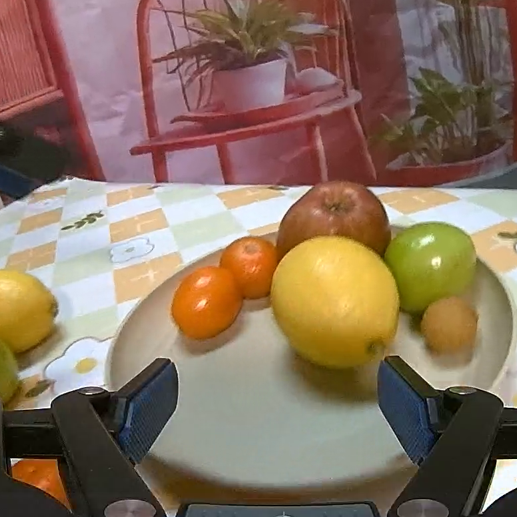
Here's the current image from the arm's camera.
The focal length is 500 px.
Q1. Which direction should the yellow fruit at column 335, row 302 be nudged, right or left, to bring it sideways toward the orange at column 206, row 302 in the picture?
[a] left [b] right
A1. a

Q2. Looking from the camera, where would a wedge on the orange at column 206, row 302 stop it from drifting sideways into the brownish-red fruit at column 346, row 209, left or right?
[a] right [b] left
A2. a

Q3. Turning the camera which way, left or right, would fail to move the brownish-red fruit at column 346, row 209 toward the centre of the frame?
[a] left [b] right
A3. a

